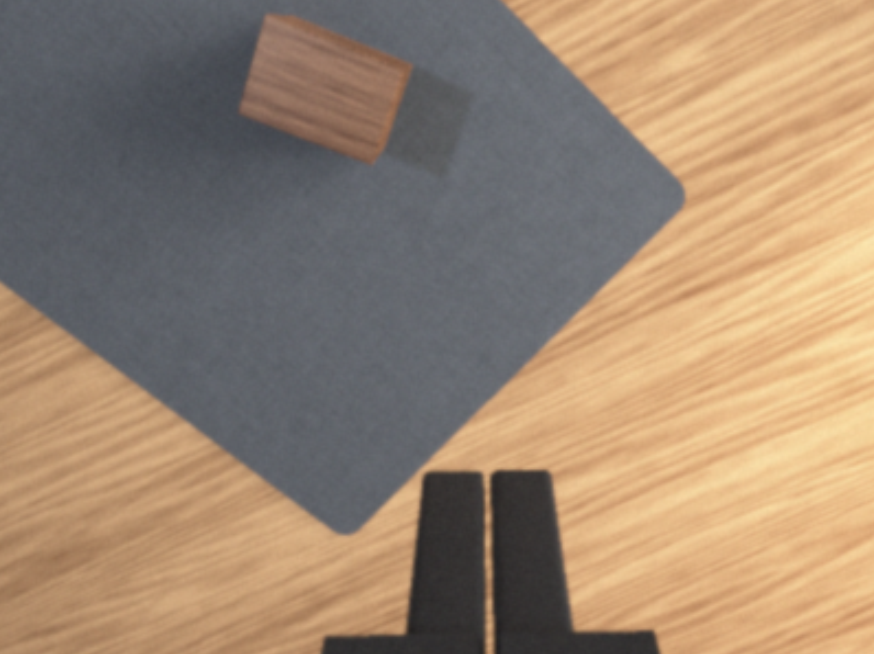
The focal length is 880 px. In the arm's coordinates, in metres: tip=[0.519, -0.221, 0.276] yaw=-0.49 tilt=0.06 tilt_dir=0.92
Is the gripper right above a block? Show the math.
Block: pixel (323, 86)
Where the gripper would land: (477, 191)
Gap right in the image ≈ -0.070 m
Gap up in the image ≈ 0.060 m
Image right, in the arm's axes = (cos(yaw), sin(yaw)) = (cos(-0.49), sin(-0.49)) = (0.882, -0.471)
Image up, in the arm's axes = (-sin(yaw), cos(yaw)) = (0.471, 0.882)
Move = gap right × image right + gap up × image up = -0.070 × (0.882, -0.471) + 0.060 × (0.471, 0.882) = (-0.033, 0.086) m
Target = tip + move = (0.519, -0.221) + (-0.033, 0.086) = (0.486, -0.135) m
Length of the move = √((-0.033)² + 0.086²) = 0.092 m
Lined up (within 0.02 m)? 0.092 ≥ 0.02, so no
